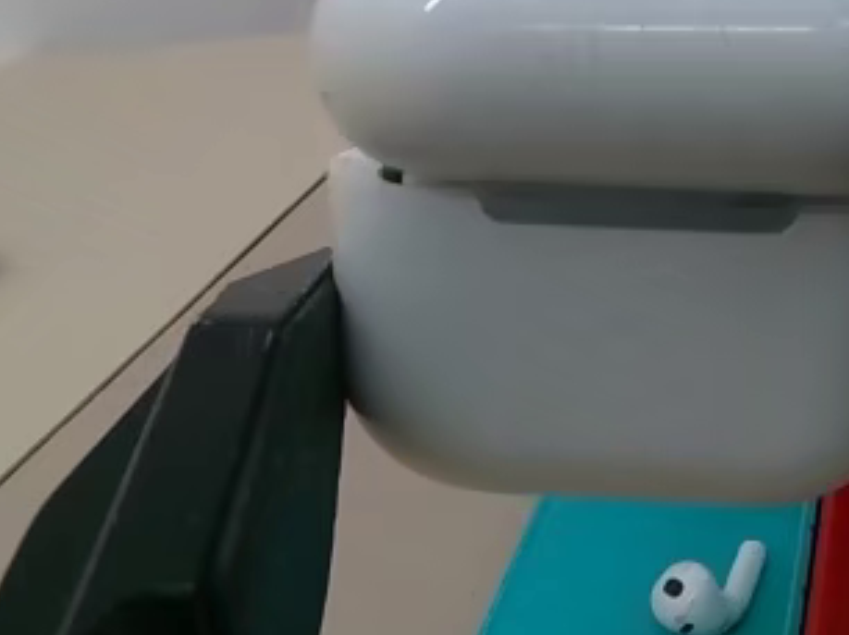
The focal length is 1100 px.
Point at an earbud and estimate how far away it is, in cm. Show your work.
Pixel: (692, 605)
Edge pixels: (656, 612), (759, 580)
Apparent size = √((759 − 656)² + (612 − 580)²) = 108 px
Physical size ≈ 2.3 cm
Depth = focal length × physical size ÷ apparent size = 1100 × 2.3 ÷ 108 = 23.4 cm
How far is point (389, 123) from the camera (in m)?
0.076
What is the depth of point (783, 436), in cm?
8.8
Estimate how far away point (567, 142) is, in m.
0.075
